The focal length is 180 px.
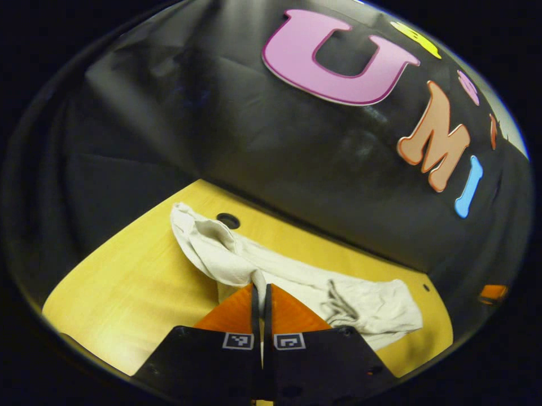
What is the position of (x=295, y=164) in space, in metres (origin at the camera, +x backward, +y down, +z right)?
(-0.385, -0.096, 0.054)

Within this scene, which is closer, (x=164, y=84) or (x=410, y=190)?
(x=164, y=84)

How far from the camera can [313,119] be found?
1.072 ft

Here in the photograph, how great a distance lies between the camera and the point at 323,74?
0.850 ft

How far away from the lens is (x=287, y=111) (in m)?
0.32

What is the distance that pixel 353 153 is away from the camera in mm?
359

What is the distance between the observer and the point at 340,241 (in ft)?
1.62

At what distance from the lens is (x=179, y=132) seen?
0.35 metres

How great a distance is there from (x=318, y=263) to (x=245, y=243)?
7.27 inches

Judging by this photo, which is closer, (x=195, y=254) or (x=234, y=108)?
(x=195, y=254)

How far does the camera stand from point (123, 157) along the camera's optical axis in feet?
1.04

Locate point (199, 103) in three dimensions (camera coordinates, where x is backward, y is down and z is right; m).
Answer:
(-0.315, -0.248, -0.154)

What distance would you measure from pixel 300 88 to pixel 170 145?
0.32 m

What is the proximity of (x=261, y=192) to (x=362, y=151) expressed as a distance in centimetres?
26.4

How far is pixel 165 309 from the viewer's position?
152 mm

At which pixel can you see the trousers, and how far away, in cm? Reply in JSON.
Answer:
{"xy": [298, 276], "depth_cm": 27.9}

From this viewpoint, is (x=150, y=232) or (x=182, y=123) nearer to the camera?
(x=150, y=232)

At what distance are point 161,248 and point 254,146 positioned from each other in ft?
0.95
